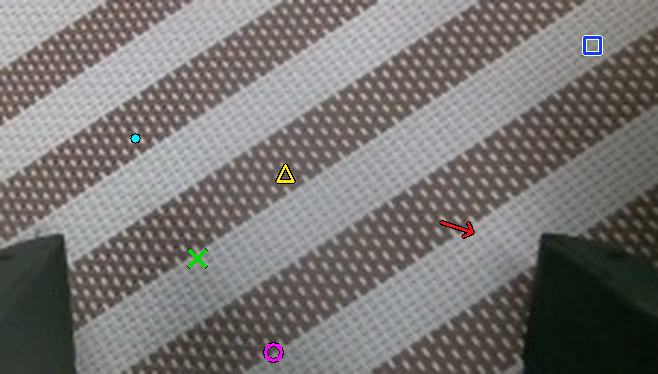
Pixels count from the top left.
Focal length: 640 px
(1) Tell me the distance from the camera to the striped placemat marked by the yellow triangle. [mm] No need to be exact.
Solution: 119 mm
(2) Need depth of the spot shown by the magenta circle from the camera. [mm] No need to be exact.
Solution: 109 mm
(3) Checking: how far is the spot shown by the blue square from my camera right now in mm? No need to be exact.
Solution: 124 mm
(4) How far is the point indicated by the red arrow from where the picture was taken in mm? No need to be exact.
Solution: 115 mm
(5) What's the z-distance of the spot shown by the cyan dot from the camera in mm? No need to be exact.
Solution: 122 mm
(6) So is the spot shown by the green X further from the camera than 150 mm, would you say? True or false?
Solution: false
